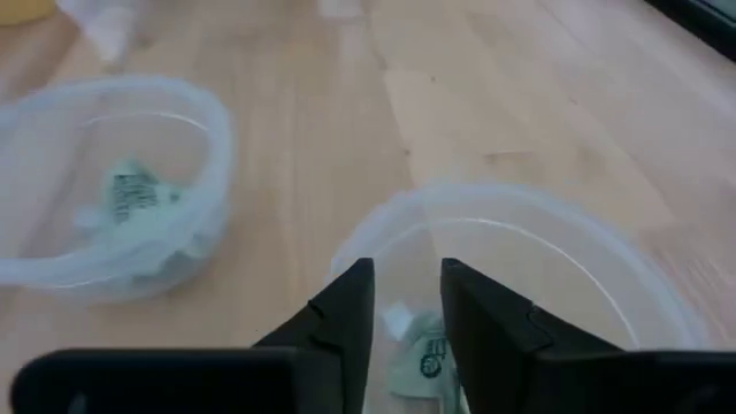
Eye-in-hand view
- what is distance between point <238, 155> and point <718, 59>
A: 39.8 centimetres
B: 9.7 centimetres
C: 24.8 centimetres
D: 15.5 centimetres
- A: 39.8 centimetres
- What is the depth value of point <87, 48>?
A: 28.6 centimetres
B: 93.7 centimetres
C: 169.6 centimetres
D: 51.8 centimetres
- A: 28.6 centimetres
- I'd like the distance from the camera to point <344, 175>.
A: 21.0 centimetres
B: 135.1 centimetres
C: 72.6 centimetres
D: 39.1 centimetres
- A: 21.0 centimetres
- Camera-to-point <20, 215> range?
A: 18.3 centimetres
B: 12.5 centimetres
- A: 18.3 centimetres
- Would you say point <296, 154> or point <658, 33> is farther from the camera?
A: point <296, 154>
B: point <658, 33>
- B: point <658, 33>
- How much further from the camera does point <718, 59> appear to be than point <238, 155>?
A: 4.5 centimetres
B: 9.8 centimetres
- B: 9.8 centimetres
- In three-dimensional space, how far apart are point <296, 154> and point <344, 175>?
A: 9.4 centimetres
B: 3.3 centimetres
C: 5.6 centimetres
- B: 3.3 centimetres
